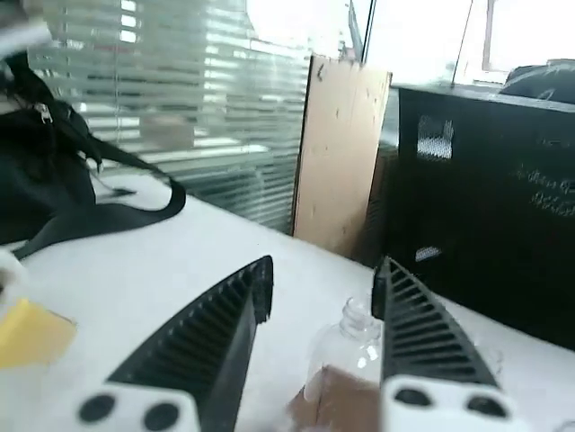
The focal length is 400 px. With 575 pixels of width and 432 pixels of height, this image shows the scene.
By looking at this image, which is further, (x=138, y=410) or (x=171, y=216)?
(x=171, y=216)

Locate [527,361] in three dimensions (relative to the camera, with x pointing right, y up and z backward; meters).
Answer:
(0.212, -0.134, -0.375)

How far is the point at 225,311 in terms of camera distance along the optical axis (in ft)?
0.342

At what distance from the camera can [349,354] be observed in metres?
0.192

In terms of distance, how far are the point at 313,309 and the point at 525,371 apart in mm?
195

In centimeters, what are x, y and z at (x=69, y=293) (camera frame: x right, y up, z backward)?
(-18.9, -6.4, -33.7)

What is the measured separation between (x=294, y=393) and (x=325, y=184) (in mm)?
1066

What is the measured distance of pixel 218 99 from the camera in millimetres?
1031

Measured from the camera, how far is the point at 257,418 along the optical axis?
10.22 inches

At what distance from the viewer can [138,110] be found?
0.887 meters

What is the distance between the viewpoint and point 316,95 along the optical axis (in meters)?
1.123

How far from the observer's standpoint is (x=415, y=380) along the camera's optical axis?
8.0 centimetres

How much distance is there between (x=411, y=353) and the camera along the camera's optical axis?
88mm

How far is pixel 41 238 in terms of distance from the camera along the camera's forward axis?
16.49 inches

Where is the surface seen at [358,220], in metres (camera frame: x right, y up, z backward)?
(0.240, -0.019, -1.595)

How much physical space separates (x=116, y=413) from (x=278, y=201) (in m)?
1.253

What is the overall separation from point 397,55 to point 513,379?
1.448 m

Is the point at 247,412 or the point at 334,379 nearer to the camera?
the point at 334,379

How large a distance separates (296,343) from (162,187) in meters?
0.422

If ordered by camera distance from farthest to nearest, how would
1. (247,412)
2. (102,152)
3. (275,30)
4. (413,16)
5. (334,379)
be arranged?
(413,16)
(275,30)
(102,152)
(247,412)
(334,379)

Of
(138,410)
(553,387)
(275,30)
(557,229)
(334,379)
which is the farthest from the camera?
(275,30)

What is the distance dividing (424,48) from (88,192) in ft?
5.099

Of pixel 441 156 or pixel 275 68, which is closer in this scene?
pixel 441 156
